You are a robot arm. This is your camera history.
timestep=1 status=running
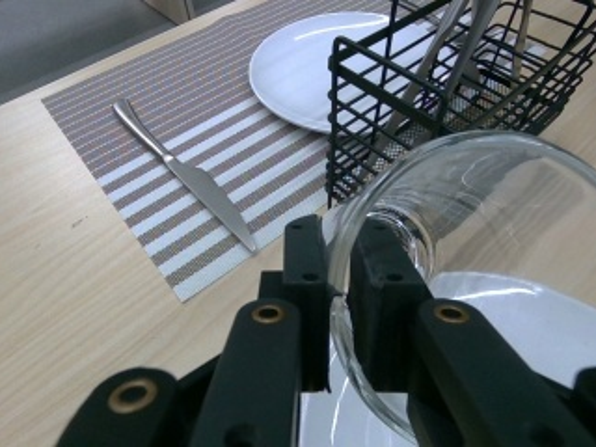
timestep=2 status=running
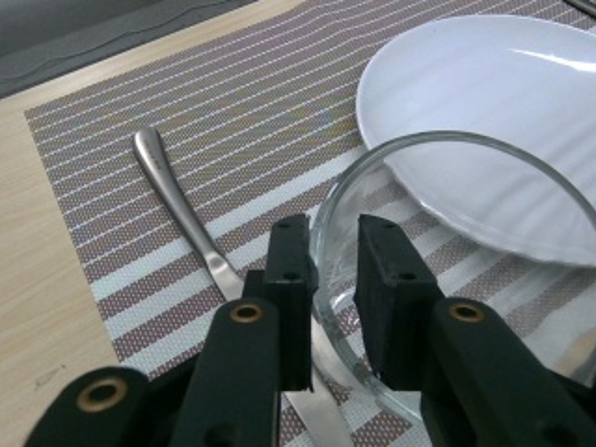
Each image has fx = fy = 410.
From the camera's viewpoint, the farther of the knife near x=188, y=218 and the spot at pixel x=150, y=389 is the knife near x=188, y=218.
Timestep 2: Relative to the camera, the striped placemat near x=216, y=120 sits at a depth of 262 millimeters.
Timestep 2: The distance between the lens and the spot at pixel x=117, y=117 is 266 millimeters.
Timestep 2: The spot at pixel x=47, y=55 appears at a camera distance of 1359 millimeters.
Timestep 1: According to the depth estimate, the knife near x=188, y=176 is 339 millimeters from the camera.
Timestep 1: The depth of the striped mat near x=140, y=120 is 391 millimeters.
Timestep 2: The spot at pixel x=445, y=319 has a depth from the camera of 70 millimeters.
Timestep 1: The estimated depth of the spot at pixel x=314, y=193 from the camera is 327 millimeters.
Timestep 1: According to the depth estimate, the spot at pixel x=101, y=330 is 267 millimeters from the camera.
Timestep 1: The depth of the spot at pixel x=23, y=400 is 243 millimeters.
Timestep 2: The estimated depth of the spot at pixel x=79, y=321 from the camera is 192 millimeters.
